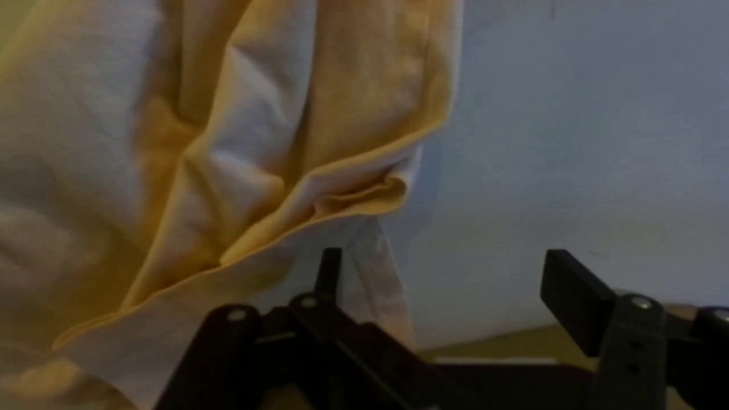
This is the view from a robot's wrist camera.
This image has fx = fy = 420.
<question>Please tell me the depth of the spot at pixel (x=648, y=47) as seen from the camera. Roughly is fine. Tell me briefly.</question>
<answer>17 cm, roughly.</answer>
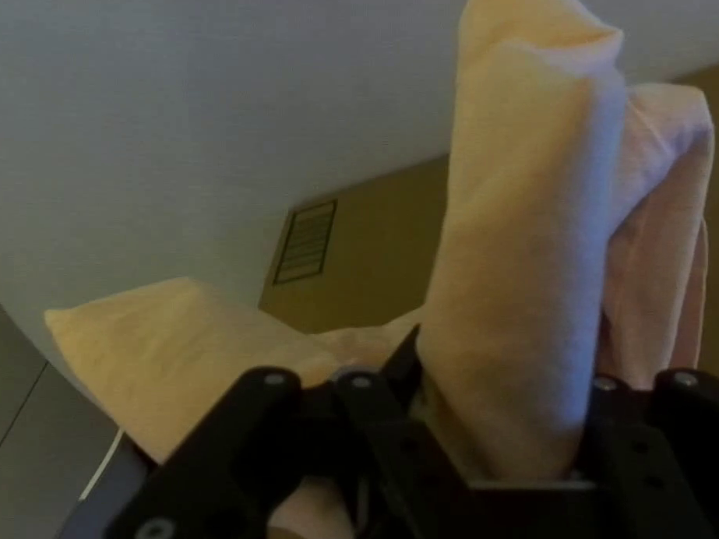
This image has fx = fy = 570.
<question>Please tell me the depth of the spot at pixel (x=636, y=223) as seen from the camera. Roughly is fine. Tell me briefly.</question>
<answer>16 cm, roughly.</answer>
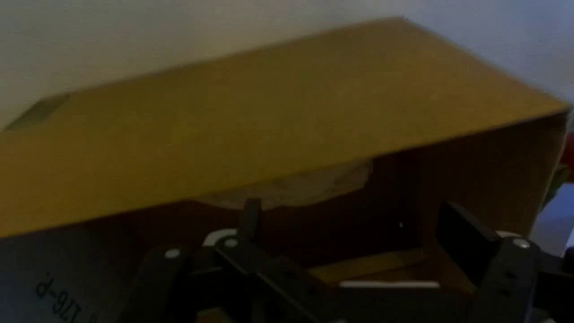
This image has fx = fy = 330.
<question>Please tell me the depth of the spot at pixel (x=268, y=87) as seen from the camera. Roughly is fine. Tell me briefly.</question>
<answer>29 cm, roughly.</answer>
